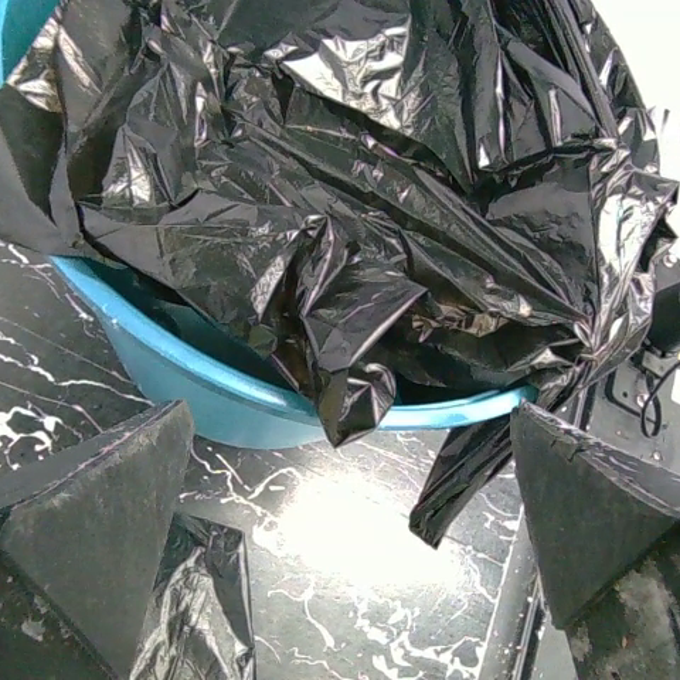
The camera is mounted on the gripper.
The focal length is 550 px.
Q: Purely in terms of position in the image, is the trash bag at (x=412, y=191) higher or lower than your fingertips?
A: Higher.
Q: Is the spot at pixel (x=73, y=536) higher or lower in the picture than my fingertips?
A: Lower.
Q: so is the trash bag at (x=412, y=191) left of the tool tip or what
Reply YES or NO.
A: NO.
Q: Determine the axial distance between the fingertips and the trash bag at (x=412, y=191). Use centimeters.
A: 8 cm.
